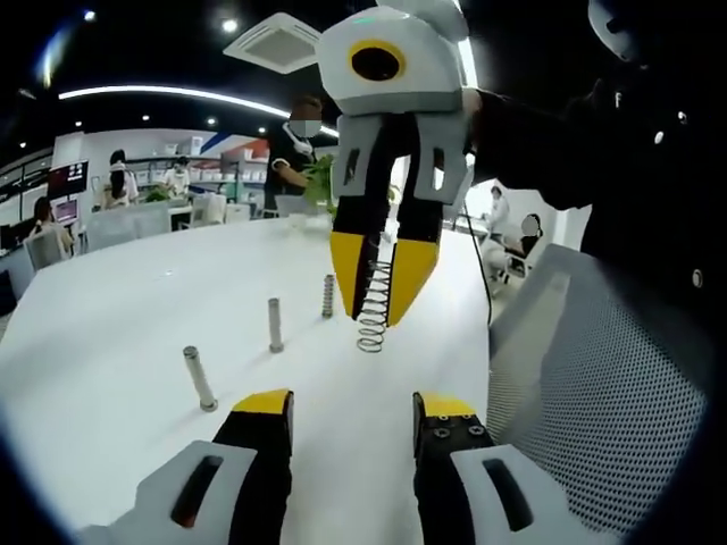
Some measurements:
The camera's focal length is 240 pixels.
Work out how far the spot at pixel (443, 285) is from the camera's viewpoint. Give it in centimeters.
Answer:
About 50.7 cm.
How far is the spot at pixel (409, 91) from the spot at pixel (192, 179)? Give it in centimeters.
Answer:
472.6 cm
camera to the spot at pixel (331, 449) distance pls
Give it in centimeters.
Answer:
About 14.0 cm from the camera.
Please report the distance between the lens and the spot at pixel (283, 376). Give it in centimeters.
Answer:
I'd estimate 20.7 cm.
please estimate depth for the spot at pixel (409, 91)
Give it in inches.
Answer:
I'd estimate 3.8 in.
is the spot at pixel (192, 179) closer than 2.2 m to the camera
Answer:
nope
